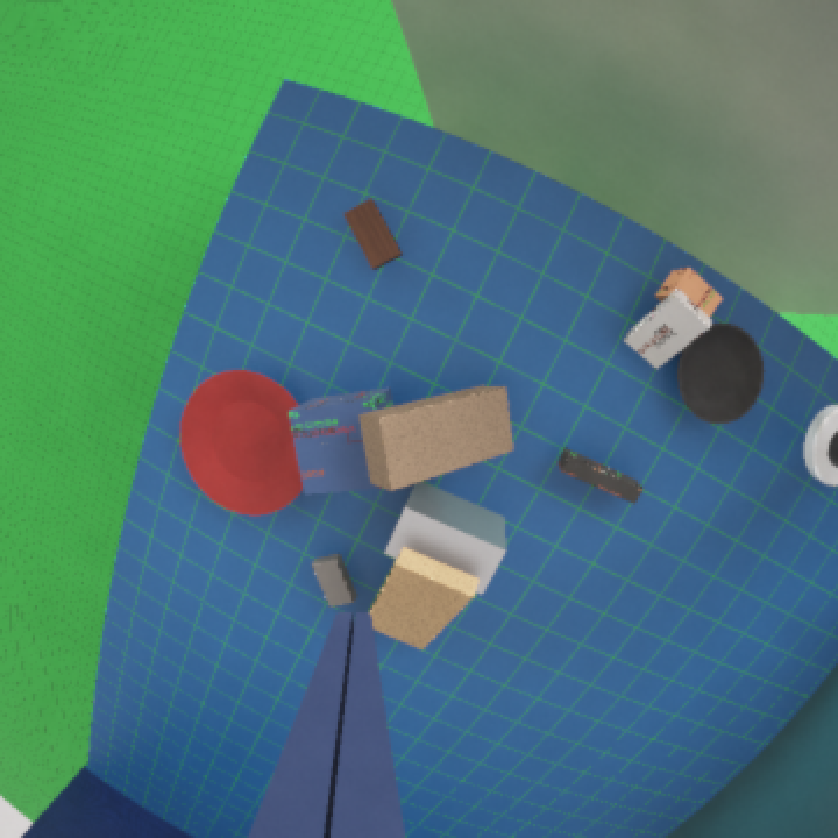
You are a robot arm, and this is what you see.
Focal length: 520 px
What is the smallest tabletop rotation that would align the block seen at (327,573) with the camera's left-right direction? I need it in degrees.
approx. 71°
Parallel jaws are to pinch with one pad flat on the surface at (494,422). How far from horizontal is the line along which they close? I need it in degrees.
approx. 50°
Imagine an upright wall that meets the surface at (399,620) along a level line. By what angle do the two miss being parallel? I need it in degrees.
approx. 57°
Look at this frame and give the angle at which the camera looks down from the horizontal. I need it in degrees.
approx. 76°
